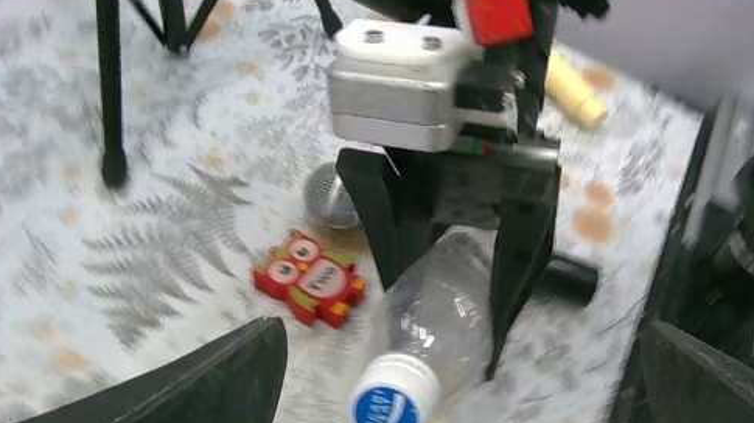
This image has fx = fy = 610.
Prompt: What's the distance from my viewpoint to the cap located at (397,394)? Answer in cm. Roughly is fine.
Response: ~22 centimeters.

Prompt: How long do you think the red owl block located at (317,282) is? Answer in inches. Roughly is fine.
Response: ~3 inches.

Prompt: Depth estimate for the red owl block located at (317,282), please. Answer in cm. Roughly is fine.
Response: ~42 centimeters.

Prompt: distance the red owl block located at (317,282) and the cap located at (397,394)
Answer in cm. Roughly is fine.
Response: ~22 centimeters.

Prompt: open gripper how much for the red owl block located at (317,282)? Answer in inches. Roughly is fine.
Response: ~2 inches.

